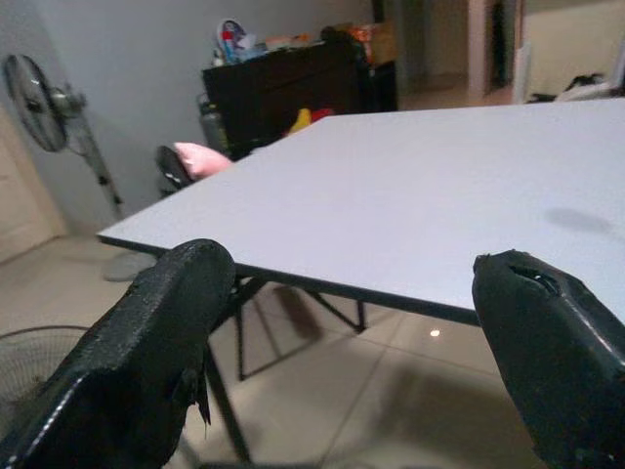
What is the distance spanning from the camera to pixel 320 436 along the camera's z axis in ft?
2.93

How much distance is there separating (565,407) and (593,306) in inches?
0.70

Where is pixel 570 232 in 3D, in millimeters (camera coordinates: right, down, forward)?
(231, -4, 358)

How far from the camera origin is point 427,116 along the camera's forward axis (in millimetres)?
828

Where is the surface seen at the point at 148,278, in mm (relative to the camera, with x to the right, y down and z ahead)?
(-31, 8, 76)

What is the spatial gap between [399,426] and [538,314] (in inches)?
35.76

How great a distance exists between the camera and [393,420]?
889mm

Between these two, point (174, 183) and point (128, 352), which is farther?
point (174, 183)

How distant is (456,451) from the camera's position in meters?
0.81

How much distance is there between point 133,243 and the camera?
21.69 inches

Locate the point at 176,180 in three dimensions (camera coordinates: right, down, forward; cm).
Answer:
(-31.6, -12.9, 91.8)

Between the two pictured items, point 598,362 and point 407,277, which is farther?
point 407,277

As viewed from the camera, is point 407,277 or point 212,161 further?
point 212,161

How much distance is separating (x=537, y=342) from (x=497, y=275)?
1.7 cm

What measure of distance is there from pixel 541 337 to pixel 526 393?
1.3 cm

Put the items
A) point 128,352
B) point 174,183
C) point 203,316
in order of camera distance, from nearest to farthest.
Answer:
point 128,352 → point 203,316 → point 174,183

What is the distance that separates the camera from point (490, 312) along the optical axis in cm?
9.1

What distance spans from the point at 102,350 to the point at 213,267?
3.5 centimetres

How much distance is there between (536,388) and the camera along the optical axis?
0.244 ft

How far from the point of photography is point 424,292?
330 mm

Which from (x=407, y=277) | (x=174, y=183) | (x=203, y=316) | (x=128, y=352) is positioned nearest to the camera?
(x=128, y=352)

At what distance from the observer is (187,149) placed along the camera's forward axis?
3.243 feet

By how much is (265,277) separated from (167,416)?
35.1cm
